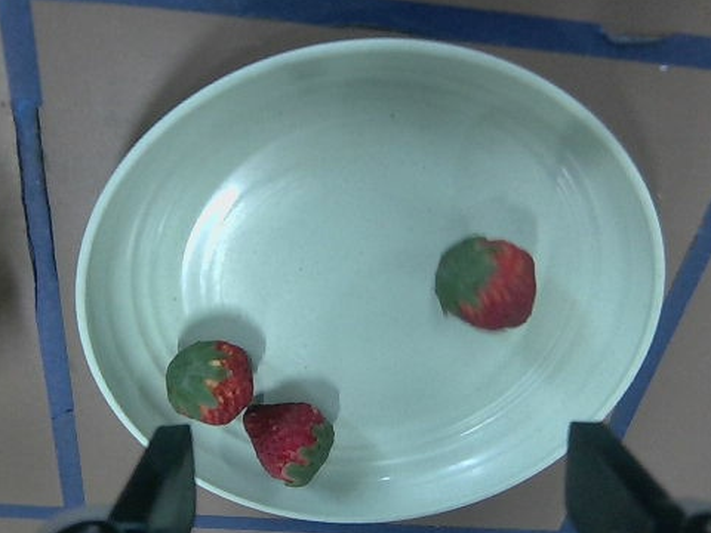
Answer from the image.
The spot at pixel x=14, y=88 sits 0.211m from the camera.
The spot at pixel x=634, y=413 lies at a distance from the spot at pixel x=498, y=15 of about 0.185m.
The scene depth at the spot at pixel x=505, y=224 is 0.241m.
From where the picture was taken, the spot at pixel x=172, y=92 is about 0.215m away.
The direct distance between the spot at pixel x=168, y=508 and the spot at pixel x=569, y=116 works out to 0.155m.
Taking depth into account, the spot at pixel x=172, y=92 and the spot at pixel x=505, y=224 are 0.119m apart.
For the spot at pixel x=168, y=508 versus the spot at pixel x=498, y=15, the deeper object is the spot at pixel x=498, y=15.
